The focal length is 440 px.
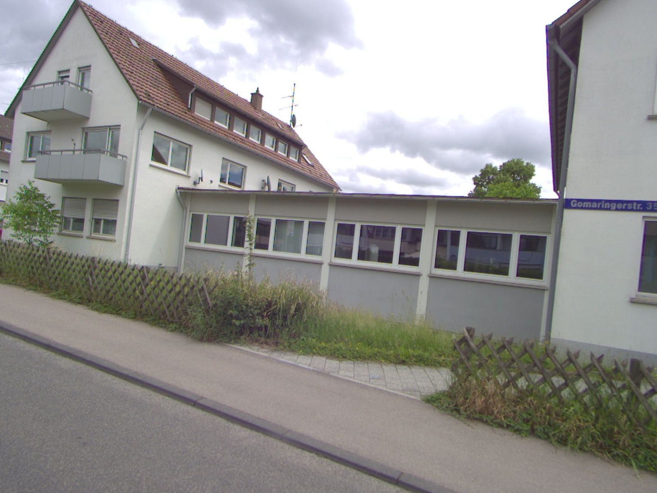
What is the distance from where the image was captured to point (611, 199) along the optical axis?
8.66 metres

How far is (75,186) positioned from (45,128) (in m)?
3.75

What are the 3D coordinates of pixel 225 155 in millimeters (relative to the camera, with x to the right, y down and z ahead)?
(-5098, -4298, 21625)

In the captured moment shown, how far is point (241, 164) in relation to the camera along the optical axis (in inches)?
900

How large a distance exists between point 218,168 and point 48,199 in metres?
7.59

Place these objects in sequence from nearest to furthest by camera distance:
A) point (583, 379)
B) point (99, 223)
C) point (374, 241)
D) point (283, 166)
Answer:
1. point (583, 379)
2. point (99, 223)
3. point (283, 166)
4. point (374, 241)

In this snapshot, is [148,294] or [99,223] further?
[99,223]

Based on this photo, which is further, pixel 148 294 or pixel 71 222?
pixel 71 222

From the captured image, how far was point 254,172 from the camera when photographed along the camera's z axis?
937 inches

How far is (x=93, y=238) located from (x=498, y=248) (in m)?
18.4

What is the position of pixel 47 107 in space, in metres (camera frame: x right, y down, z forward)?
(-11.56, -5.50, 17.87)

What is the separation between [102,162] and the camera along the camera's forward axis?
16.2 metres

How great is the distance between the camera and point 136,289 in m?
7.62

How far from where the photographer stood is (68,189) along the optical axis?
18.8 meters

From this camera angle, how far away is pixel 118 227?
671 inches

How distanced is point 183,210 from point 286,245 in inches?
216

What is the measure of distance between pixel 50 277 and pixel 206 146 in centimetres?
1276

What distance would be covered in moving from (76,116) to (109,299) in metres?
13.9

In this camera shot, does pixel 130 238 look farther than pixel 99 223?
No

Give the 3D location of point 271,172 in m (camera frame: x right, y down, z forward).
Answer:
(-3.29, -4.05, 25.15)

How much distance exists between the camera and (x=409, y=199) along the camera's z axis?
14.7m

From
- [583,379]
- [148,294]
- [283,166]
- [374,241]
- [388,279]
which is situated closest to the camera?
[583,379]

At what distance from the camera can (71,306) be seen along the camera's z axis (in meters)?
7.55
